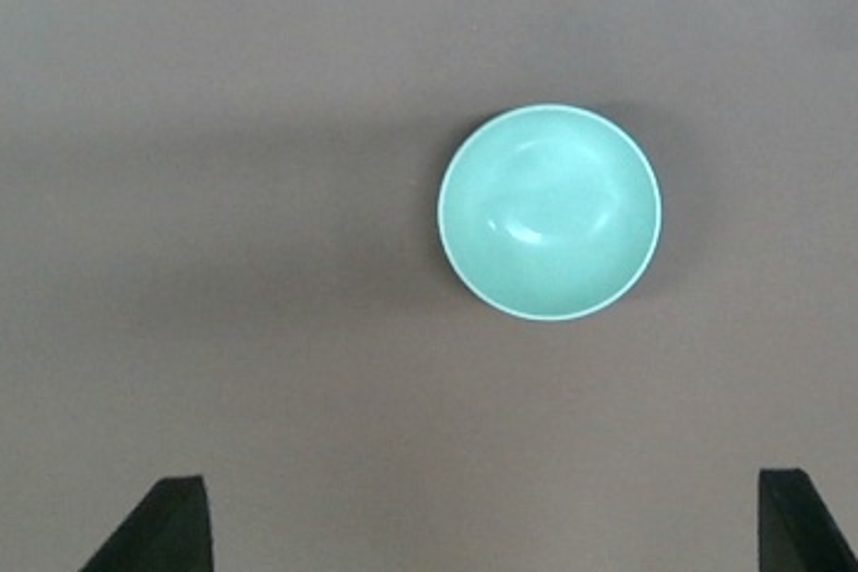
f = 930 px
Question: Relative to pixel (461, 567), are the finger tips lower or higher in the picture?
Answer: Higher.

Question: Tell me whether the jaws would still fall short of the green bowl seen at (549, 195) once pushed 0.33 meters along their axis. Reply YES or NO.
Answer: YES.

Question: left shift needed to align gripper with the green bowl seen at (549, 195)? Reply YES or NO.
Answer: NO.

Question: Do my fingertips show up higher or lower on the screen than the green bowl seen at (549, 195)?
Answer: Lower.

